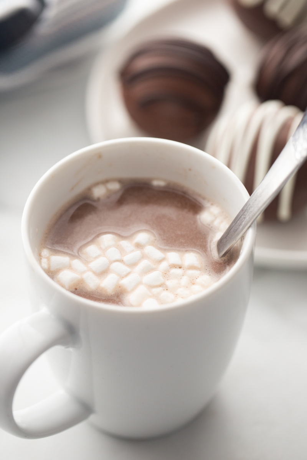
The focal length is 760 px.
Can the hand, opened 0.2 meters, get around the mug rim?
yes
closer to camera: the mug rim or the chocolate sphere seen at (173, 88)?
the mug rim
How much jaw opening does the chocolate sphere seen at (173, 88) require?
0.052 meters
